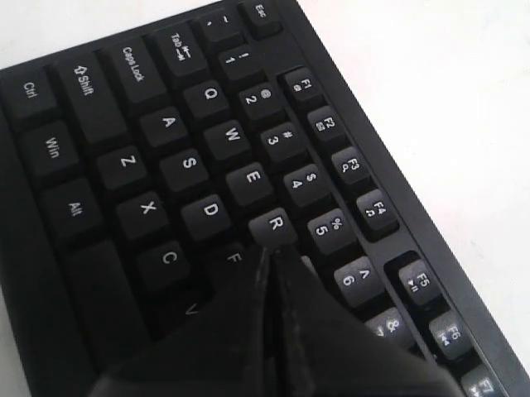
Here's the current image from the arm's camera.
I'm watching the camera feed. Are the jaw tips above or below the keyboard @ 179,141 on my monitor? Below.
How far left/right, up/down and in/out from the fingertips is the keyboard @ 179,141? Left: 32mm, up: 35mm, forward: 45mm.
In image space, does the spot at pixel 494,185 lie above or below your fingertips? Above.
